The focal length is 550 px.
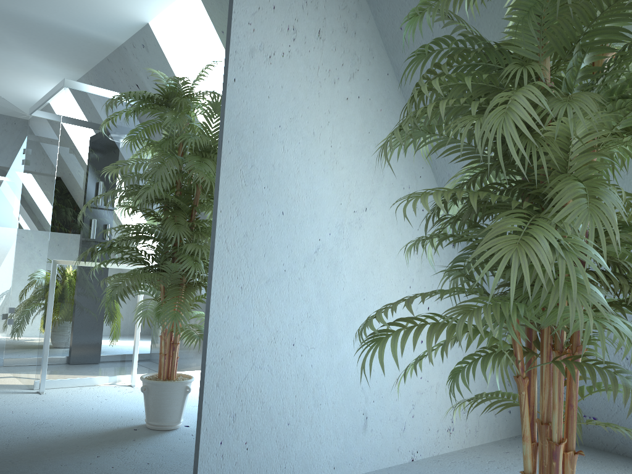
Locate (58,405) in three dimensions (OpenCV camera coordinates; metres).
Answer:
(-0.76, 0.50, 1.62)

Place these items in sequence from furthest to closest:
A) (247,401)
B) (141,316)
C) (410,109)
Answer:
(247,401) > (141,316) > (410,109)

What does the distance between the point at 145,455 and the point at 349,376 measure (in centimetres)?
90

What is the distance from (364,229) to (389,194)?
0.77 feet

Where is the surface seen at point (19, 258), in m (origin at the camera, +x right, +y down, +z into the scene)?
(-0.85, 0.06, 1.56)

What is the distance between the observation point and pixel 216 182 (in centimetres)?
198

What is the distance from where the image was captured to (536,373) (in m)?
1.39

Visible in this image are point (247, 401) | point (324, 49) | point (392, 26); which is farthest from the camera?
point (392, 26)

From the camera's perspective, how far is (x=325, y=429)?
7.40 ft

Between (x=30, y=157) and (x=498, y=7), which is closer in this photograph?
(x=30, y=157)

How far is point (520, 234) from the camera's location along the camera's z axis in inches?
43.9

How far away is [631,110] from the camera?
1254 mm

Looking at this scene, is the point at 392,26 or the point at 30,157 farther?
the point at 392,26

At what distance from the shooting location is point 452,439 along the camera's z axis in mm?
2796

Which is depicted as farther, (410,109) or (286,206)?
(286,206)

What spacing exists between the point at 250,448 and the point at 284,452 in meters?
0.17

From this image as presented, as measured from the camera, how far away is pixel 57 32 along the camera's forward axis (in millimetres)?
1643

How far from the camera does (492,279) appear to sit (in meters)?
2.85

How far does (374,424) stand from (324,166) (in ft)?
3.82

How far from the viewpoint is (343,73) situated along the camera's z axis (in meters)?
2.37

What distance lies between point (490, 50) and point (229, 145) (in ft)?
3.21

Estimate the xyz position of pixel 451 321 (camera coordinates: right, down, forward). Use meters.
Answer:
(0.28, 0.17, 1.12)

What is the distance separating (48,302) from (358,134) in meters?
1.42
